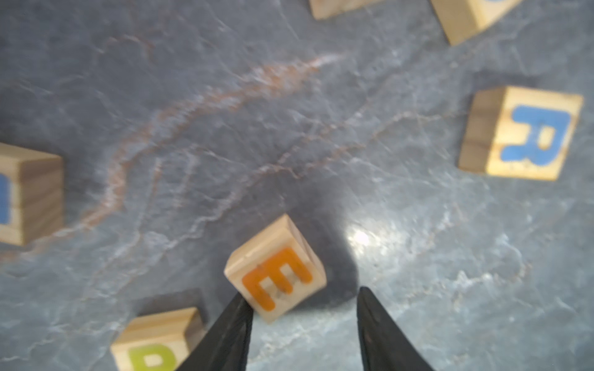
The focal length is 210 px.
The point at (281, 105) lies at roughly 8.1 centimetres from the camera.
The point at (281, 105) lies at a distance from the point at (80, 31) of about 7.3 centimetres.
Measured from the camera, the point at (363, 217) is 9.3 centimetres away.
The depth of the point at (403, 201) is 9.3 centimetres.
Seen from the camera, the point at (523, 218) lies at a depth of 9.8 centimetres.
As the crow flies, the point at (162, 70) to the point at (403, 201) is 10.9 centimetres.
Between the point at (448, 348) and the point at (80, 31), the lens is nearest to the point at (80, 31).
